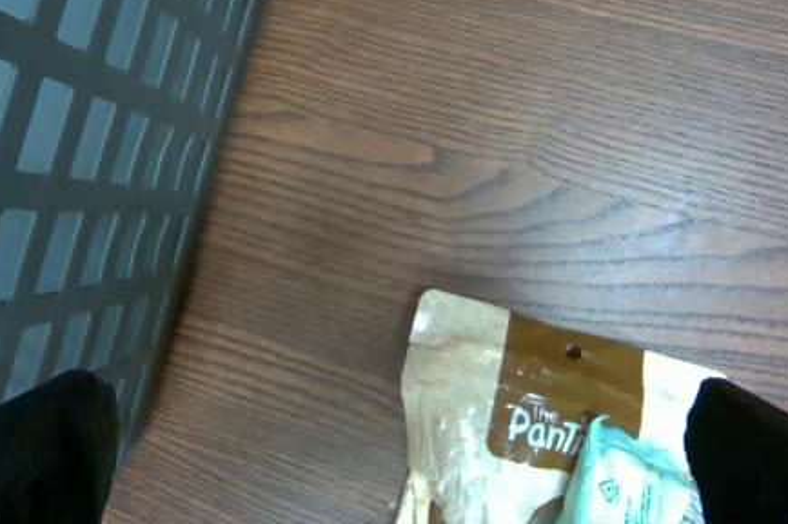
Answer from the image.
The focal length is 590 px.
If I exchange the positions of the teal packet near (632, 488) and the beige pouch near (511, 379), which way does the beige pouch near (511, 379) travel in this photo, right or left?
right
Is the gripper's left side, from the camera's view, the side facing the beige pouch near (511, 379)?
no
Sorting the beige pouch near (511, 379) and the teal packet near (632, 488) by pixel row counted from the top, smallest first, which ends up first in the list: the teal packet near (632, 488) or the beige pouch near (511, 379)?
the beige pouch
